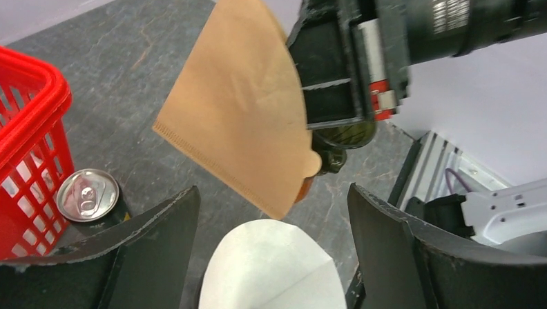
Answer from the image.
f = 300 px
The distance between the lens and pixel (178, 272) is 0.12 m.
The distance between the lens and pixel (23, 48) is 0.52 m.
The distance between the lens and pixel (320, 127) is 0.18 m.
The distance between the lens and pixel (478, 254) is 0.07 m.
